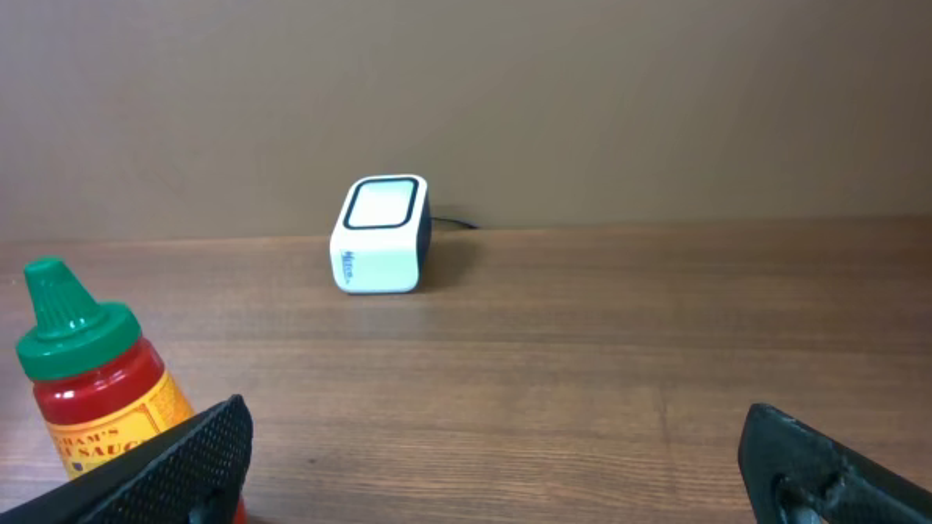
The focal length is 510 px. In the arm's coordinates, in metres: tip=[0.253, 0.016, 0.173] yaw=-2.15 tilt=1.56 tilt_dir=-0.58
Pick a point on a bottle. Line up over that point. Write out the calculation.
Bottle: at (110, 398)
Going straight down, the gripper lands: below the picture
Offset right in the picture: about -0.162 m
Offset up in the picture: about 0.084 m
Picture right, in the arm's axes = (cos(yaw), sin(yaw)) = (cos(-2.15), sin(-2.15)) = (-0.547, -0.837)
Picture up, in the arm's axes = (-sin(yaw), cos(yaw)) = (0.837, -0.547)
Move = offset right * picture right + offset up * picture up = -0.162 * (-0.547, -0.837) + 0.084 * (0.837, -0.547) = (0.159, 0.090) m
Target = tip + move = (0.253, 0.016) + (0.159, 0.090) = (0.412, 0.106) m
Distance to move = sqrt(0.159^2 + 0.090^2) = 0.183 m
Lined up already (within 0.02 m)? 0.183 >= 0.02, so no
